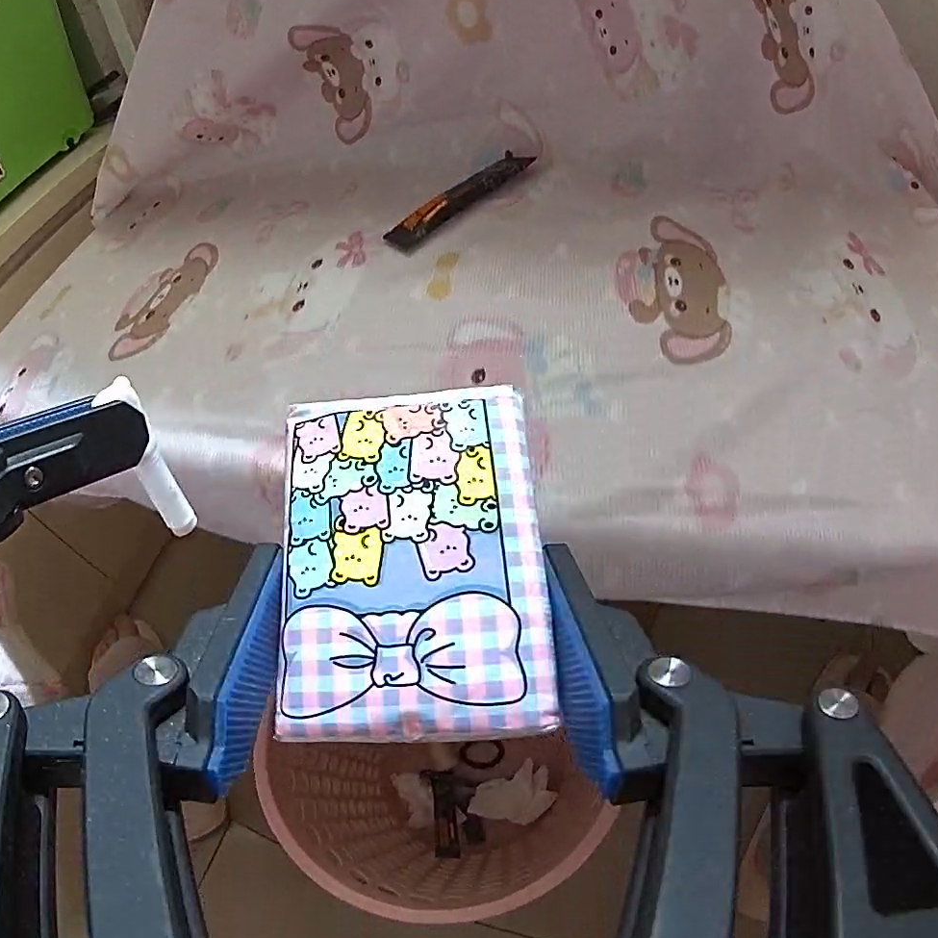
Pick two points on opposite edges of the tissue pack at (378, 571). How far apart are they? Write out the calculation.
Real size ≈ 5.0 cm
Endpoints: (282, 578), (545, 559)
Size in the image = √((545 - 282)² + (578 - 559)²) = 264 px
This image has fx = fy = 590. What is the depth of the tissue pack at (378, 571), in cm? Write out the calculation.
Depth = focal length × real size / size in the image = 590 × 5.0 / 264 = 11.2 cm
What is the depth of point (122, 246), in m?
0.37
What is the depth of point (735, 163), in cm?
27.0
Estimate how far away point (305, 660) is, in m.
0.10
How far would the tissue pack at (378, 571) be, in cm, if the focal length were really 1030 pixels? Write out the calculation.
Depth = focal length × real size / size in the image = 1030 × 5.0 / 264 = 19.5 cm
